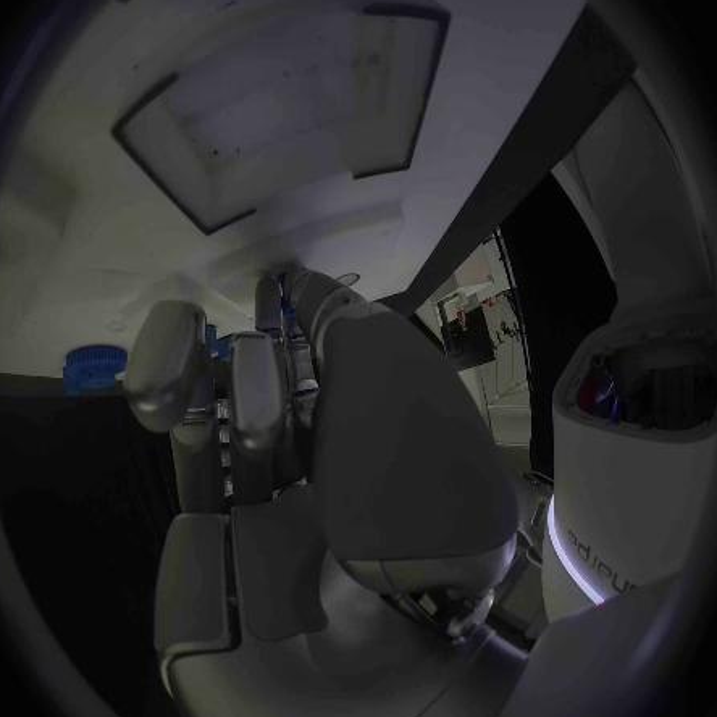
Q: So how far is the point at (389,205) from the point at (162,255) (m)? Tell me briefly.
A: They're about 0.112m apart.
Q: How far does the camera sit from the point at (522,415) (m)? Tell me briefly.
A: The point at (522,415) sits about 3.113m away.
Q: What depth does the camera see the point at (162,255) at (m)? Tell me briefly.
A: Approximately 0.067m.
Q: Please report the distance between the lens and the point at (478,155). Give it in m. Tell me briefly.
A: Close to 0.082m.
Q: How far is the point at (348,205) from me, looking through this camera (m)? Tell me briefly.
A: I'd estimate 0.092m.
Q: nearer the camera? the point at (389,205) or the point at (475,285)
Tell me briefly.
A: The point at (389,205) is in front.
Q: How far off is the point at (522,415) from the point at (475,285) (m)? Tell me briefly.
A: Roughly 2.853m in a straight line.
